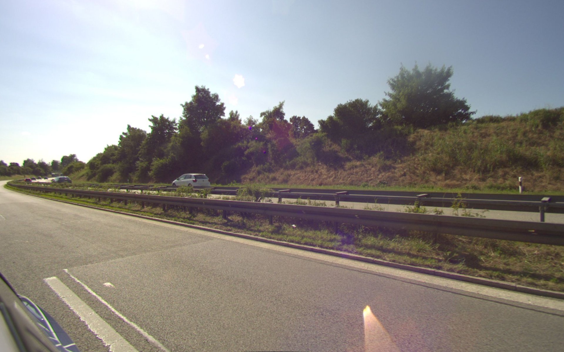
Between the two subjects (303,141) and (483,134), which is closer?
(483,134)

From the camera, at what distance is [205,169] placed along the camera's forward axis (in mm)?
43131

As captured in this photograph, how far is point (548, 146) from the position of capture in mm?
19943

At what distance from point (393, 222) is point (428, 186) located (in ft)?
60.2

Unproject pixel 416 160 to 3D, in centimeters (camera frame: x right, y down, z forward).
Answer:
(1176, -124, 2473)

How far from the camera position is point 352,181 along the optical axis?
26018mm

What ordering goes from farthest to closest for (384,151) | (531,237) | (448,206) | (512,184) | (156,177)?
(156,177), (384,151), (512,184), (448,206), (531,237)

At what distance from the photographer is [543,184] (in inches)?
704

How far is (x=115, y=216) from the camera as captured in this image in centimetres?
1218

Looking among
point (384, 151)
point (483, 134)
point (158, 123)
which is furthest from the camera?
point (158, 123)

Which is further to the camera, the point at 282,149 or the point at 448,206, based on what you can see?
the point at 282,149

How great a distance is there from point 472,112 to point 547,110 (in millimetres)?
6578

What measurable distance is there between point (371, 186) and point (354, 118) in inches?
397

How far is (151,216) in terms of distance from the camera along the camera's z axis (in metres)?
11.0

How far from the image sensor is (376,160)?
26.9 meters

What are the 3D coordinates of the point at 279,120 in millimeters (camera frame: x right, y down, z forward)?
(338, -8481, 46714)

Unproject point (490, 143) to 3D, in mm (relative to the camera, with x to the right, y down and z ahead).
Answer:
(16408, -2414, 22621)

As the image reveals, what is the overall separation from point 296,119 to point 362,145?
13.8 m

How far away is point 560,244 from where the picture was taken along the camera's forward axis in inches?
153

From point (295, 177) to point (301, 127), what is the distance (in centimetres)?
990

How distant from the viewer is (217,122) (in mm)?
52645

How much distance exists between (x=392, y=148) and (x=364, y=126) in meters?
4.84
